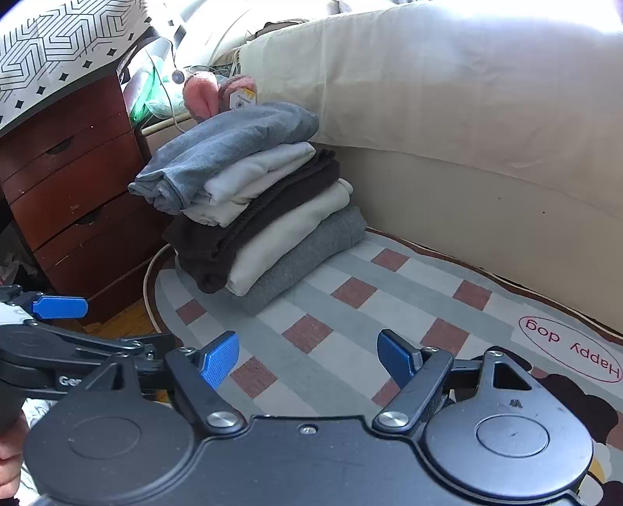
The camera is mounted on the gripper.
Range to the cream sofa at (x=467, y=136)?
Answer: 43.0cm
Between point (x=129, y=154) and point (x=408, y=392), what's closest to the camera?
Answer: Point (x=408, y=392)
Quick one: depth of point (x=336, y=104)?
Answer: 59.3cm
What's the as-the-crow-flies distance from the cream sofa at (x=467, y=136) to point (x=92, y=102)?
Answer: 77.5cm
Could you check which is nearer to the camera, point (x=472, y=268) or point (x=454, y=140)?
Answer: Point (x=454, y=140)
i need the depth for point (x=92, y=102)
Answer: 42.5cm
